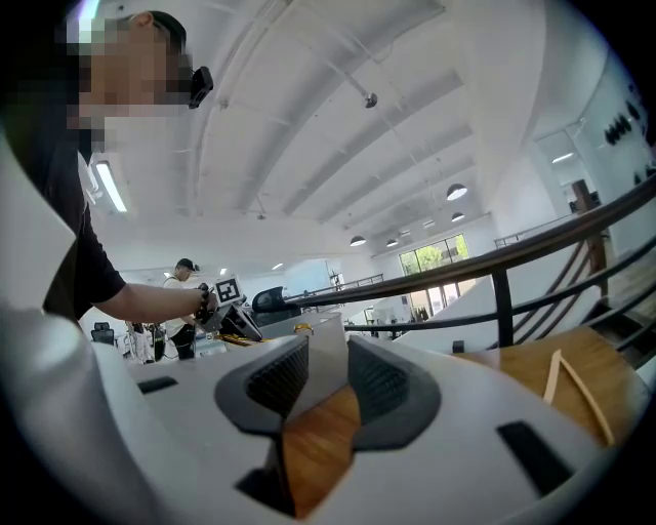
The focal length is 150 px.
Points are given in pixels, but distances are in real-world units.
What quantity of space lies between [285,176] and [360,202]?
8.954 ft

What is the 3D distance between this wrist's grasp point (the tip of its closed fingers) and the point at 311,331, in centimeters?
32.6

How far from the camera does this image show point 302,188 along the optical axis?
13.406 ft

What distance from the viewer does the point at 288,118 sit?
1.972 m

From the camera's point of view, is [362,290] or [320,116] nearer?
[362,290]

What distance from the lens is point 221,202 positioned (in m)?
3.443

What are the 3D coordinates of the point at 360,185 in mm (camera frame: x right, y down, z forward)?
(1028, -2295, 4407)

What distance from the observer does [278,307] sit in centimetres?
106.7

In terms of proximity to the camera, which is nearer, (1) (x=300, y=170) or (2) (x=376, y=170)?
(1) (x=300, y=170)

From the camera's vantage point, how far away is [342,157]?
10.454 feet

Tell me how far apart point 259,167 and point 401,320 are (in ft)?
29.740

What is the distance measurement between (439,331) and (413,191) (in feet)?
15.475

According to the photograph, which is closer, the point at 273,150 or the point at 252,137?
the point at 252,137

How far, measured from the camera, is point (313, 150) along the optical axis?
286.5cm

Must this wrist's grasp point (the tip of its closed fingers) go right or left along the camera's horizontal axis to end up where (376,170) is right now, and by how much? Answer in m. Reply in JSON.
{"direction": "right", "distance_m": 1.399}

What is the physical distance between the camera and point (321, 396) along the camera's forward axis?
36.9 cm

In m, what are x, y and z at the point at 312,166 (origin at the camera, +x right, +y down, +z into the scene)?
(-0.349, -2.225, 3.349)

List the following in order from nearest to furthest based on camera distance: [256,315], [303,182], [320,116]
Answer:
[256,315], [320,116], [303,182]

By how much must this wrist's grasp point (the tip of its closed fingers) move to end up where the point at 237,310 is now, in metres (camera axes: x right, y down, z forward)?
(-0.220, 0.075, 0.243)

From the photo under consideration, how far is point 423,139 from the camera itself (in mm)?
2767

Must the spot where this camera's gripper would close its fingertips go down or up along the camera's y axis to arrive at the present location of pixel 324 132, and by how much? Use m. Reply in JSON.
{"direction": "up", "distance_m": 2.500}

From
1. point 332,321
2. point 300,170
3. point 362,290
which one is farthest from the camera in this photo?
point 300,170

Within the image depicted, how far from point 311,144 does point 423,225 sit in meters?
5.350

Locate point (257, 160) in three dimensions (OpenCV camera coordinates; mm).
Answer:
(-1399, -2019, 2666)

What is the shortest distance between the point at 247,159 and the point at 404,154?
3702 millimetres

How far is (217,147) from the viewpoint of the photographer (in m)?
1.992

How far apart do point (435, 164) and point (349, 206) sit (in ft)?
9.828
